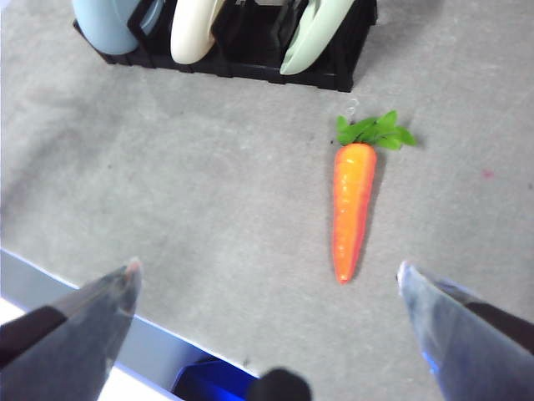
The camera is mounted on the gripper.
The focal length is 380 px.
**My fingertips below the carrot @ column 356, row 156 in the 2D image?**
yes

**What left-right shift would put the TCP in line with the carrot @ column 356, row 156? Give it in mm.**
83 mm right

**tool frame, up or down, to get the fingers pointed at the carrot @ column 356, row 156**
down

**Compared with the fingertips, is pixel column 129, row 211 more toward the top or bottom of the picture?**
top

